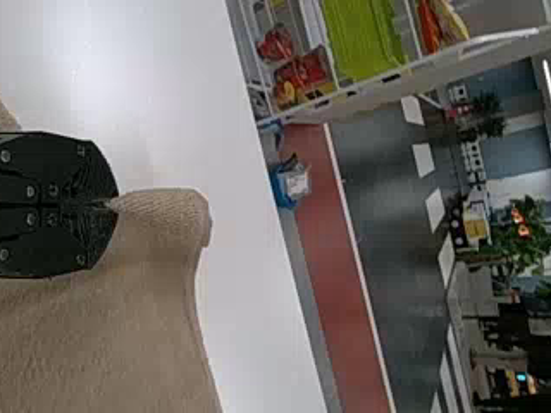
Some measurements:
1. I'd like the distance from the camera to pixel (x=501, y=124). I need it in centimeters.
about 1028.0 centimeters
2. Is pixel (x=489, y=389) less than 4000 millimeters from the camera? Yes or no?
no
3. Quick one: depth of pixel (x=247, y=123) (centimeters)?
about 46.6 centimeters
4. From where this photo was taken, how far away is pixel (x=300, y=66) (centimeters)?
about 146.6 centimeters
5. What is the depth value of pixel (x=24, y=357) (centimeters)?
about 20.2 centimeters
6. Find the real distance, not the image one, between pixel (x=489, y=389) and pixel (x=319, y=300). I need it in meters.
about 5.273 meters
